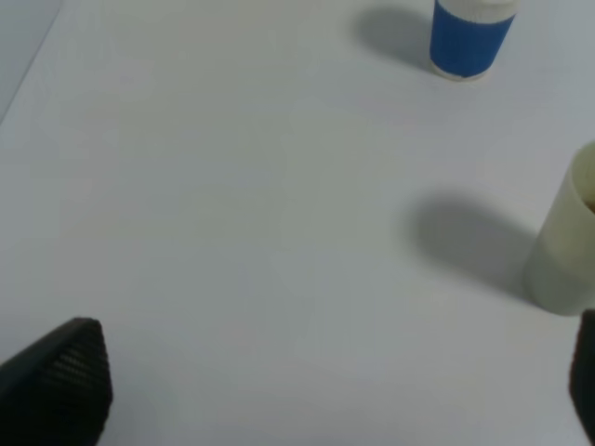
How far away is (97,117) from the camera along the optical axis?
468 mm

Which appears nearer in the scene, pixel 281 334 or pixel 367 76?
pixel 281 334

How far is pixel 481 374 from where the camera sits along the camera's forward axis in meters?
0.325

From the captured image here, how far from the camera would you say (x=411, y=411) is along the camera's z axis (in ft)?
1.025

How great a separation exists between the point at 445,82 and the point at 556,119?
9.4 centimetres

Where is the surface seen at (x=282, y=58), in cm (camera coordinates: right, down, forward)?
(-1.3, -14.7, 51.6)

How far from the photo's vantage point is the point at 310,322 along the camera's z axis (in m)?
0.347

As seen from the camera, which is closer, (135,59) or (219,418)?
(219,418)

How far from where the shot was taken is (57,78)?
50.1 cm

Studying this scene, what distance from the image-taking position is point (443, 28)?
450mm

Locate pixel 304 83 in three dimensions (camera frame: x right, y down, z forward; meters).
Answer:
(0.007, -0.119, 0.494)

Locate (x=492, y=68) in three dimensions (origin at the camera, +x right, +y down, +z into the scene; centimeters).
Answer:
(17.0, -13.2, 49.6)

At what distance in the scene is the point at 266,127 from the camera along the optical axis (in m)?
0.459

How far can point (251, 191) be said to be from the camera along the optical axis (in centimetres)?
41.5

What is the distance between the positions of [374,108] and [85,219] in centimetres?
24.3

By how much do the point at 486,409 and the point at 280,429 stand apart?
0.114 meters

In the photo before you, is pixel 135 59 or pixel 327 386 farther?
pixel 135 59

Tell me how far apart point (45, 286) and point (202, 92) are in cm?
21.1

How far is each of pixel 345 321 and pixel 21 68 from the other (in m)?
0.371

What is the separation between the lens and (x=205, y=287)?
0.364 metres

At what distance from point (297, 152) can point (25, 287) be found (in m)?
0.212
